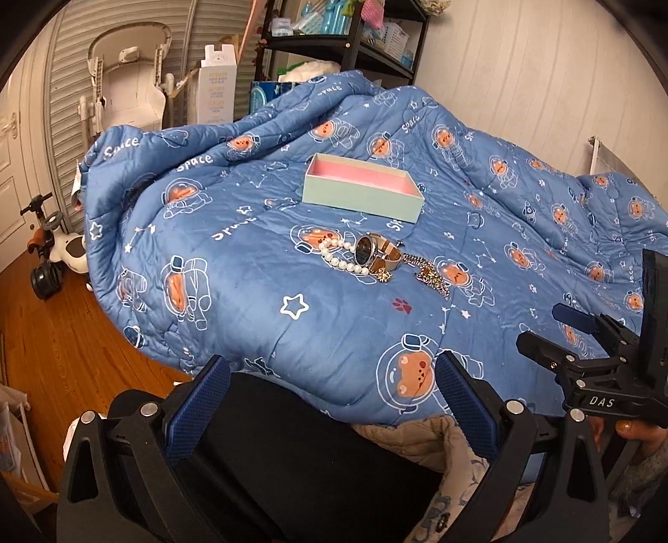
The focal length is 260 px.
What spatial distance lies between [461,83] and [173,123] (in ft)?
5.516

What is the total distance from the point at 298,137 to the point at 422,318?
51.7cm

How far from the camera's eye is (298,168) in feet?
1.717

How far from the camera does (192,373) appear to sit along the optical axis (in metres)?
0.337

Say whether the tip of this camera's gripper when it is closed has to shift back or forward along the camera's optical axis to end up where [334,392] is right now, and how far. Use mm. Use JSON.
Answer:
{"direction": "forward", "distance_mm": 77}

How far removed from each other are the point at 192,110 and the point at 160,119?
0.581m

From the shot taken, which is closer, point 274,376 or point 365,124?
point 274,376

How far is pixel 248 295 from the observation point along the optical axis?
0.792ft

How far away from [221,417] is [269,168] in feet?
1.521

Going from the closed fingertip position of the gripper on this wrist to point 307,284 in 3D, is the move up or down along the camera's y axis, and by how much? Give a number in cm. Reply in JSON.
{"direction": "up", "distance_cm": 3.1}

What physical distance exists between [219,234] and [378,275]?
0.660ft

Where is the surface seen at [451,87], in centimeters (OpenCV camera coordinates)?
(69.8, -115.4, 107.3)

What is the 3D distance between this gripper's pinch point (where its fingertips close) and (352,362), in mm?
90

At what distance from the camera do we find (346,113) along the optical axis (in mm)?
523

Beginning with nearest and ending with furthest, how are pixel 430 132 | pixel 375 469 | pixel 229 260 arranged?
pixel 375 469 < pixel 229 260 < pixel 430 132

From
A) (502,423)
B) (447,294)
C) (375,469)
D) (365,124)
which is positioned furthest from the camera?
(365,124)

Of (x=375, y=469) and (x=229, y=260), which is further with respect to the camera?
(x=229, y=260)

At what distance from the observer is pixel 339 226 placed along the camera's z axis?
14.63 inches

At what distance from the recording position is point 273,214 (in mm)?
354

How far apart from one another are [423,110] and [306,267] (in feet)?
1.943

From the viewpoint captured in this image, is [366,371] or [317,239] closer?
[366,371]

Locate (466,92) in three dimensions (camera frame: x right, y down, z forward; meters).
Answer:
(0.776, -1.105, 1.042)

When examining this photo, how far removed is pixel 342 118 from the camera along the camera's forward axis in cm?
52.1

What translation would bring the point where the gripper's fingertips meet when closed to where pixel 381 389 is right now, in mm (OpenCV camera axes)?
(40, 56, 67)

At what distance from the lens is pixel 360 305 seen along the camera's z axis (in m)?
0.254

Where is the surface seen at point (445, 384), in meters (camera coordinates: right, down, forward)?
(0.049, 0.045, 0.098)

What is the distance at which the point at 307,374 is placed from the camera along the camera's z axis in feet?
0.705
